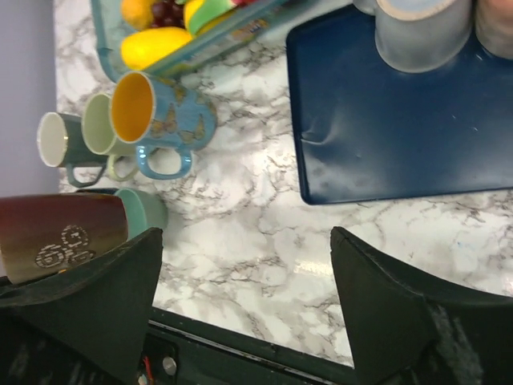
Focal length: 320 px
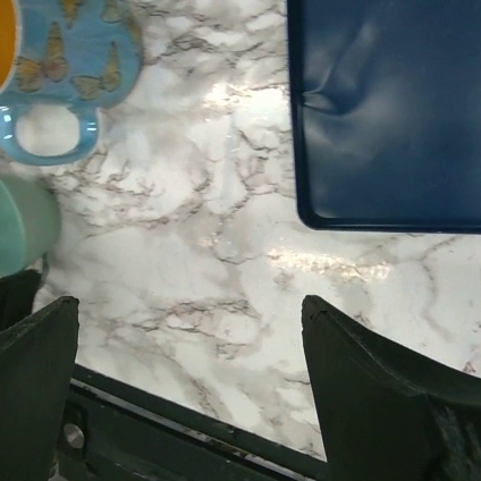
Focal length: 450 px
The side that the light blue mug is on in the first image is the left.
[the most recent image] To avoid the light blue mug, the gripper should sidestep right.
